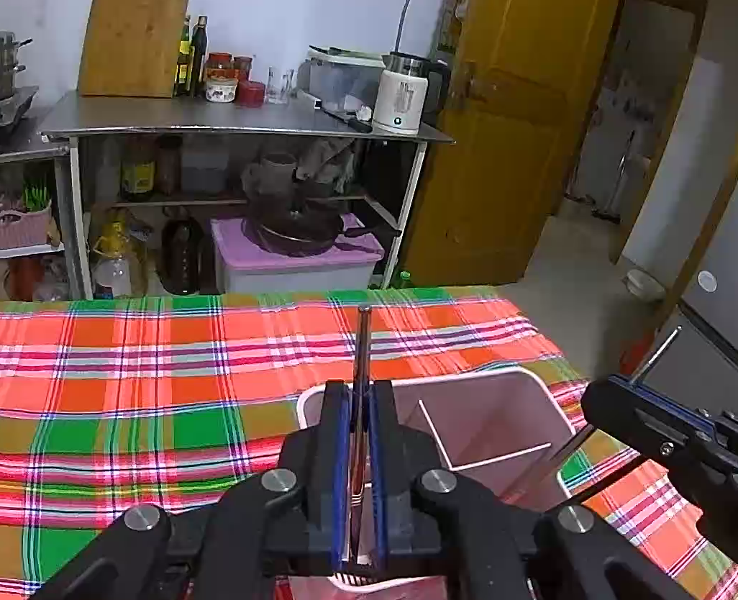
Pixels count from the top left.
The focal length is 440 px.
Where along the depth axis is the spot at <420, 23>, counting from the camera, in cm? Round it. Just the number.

149

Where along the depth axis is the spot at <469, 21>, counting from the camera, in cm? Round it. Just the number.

121

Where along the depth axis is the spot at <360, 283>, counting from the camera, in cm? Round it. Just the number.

148

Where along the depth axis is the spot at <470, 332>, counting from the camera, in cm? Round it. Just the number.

54

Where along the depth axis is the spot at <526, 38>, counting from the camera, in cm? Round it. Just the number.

133

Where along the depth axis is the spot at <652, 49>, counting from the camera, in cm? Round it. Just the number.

253

